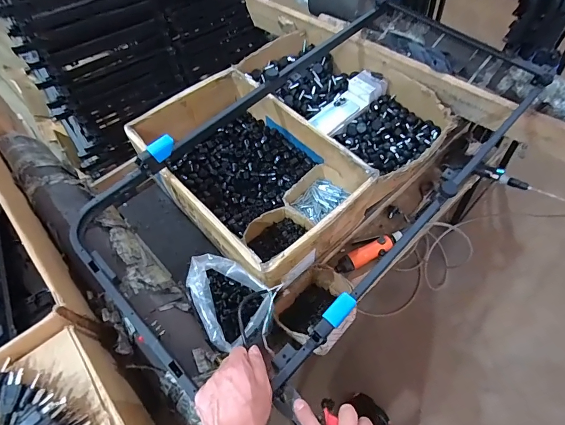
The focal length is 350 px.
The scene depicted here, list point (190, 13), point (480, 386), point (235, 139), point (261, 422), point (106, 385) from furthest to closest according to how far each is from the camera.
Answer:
point (190, 13)
point (480, 386)
point (235, 139)
point (106, 385)
point (261, 422)

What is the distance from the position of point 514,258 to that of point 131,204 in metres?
1.725

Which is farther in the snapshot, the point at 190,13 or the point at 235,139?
the point at 190,13

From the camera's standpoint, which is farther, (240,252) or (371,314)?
(371,314)

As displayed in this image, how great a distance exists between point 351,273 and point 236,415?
0.481 m

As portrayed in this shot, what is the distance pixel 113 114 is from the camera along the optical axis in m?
1.842

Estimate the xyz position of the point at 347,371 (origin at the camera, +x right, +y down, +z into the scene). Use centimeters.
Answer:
(26.0, 63.7, 142.0)

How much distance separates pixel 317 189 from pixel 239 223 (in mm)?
228

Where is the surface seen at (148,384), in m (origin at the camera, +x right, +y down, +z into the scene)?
(-0.230, 0.296, 0.608)

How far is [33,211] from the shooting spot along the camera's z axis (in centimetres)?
74.5

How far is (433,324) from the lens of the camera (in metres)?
1.441

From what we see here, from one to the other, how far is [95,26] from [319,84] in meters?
0.989

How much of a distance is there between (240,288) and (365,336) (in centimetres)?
91.9

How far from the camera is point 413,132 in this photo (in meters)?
1.008

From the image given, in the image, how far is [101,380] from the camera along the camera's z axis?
516mm

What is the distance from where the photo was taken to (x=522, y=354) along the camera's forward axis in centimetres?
146.1

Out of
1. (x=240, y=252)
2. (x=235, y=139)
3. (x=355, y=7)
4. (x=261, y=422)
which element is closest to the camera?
(x=261, y=422)

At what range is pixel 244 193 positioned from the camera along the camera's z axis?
945 millimetres

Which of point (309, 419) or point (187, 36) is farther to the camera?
point (187, 36)

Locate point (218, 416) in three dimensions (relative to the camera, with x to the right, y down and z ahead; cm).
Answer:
(-8.3, 26.6, 46.2)

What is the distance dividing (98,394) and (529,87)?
1.162m

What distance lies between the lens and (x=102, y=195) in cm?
69.9

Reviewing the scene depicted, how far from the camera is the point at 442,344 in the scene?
1434 mm
